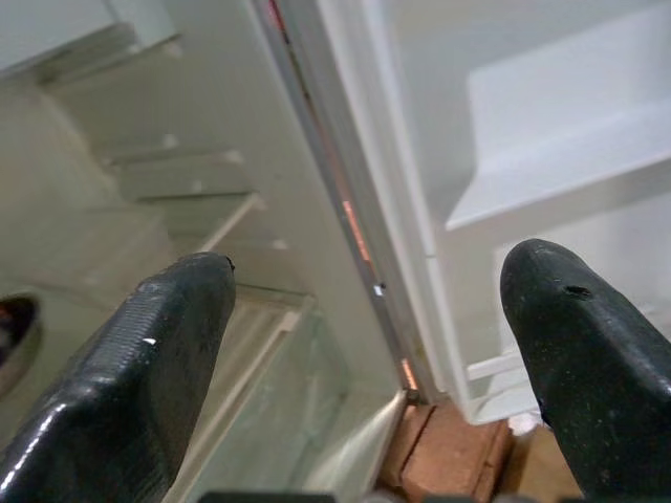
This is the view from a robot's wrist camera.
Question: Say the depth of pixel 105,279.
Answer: Its depth is about 0.394 m.

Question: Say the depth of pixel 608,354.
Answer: Its depth is about 0.062 m.

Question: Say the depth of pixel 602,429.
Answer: Its depth is about 0.066 m.

